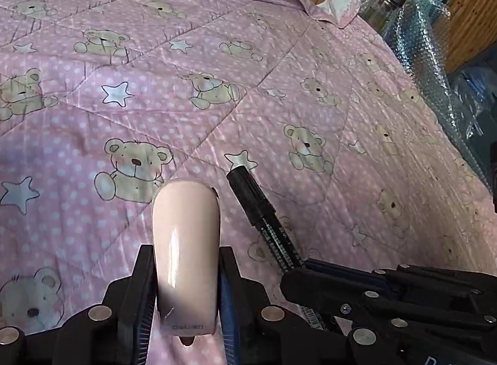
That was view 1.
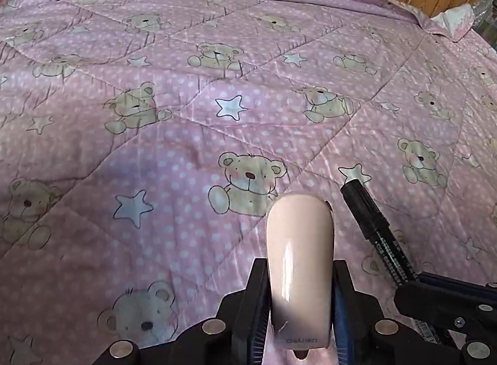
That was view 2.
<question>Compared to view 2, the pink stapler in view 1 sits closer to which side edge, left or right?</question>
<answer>left</answer>
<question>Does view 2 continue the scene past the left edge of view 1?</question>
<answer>yes</answer>
